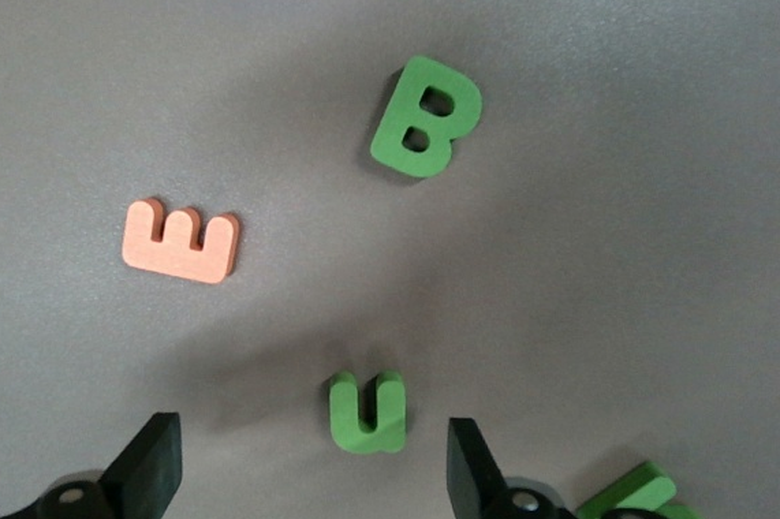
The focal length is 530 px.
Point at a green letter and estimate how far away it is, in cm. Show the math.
Pixel: (426, 79)
Edge pixels: (405, 172), (452, 70)
Size in the image = sqrt((452 - 405)^2 + (172 - 70)^2) = 112 px
Real size ≈ 3.1 cm
Depth = focal length * real size / size in the image = 530 * 3.1 / 112 = 14.7 cm
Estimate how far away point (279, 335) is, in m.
0.17
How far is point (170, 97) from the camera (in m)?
0.15
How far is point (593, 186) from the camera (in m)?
0.16
